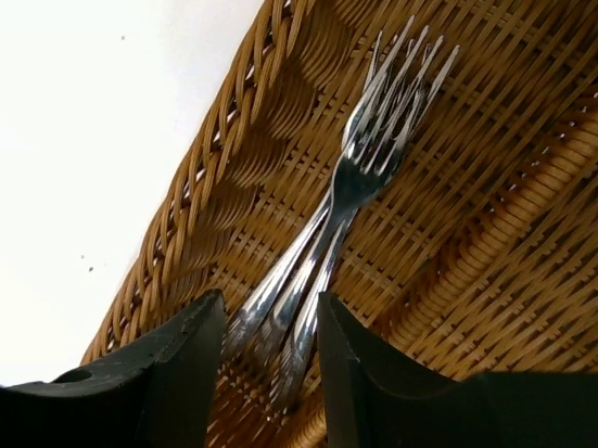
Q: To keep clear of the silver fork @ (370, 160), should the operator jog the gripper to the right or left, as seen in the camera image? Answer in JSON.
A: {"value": "left"}
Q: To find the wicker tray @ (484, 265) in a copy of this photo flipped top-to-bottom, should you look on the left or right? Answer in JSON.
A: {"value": "right"}
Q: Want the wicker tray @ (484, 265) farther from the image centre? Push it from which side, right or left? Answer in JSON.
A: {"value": "left"}
